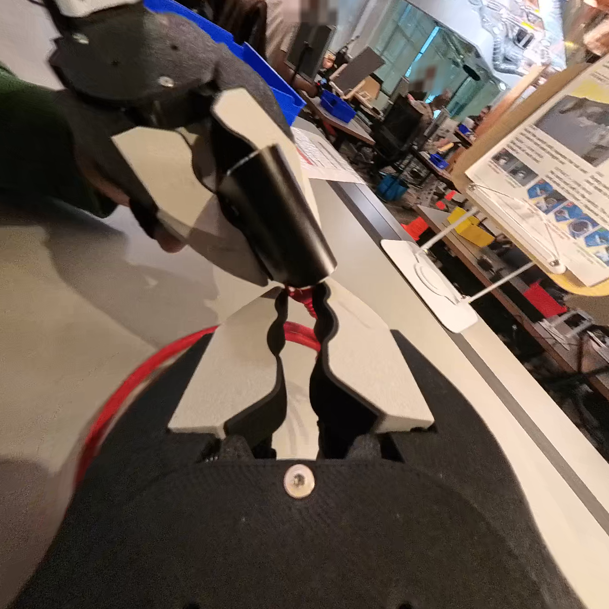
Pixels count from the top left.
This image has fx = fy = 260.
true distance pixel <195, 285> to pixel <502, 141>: 0.582 meters.
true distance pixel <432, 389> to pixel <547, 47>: 6.814 meters.
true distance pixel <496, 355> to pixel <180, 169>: 0.579 meters.
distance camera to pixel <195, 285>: 0.239 meters.
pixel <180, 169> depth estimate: 0.116 meters.
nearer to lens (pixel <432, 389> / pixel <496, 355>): Pixel <432, 389>.
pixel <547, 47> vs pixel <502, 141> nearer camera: Pixel <502, 141>.
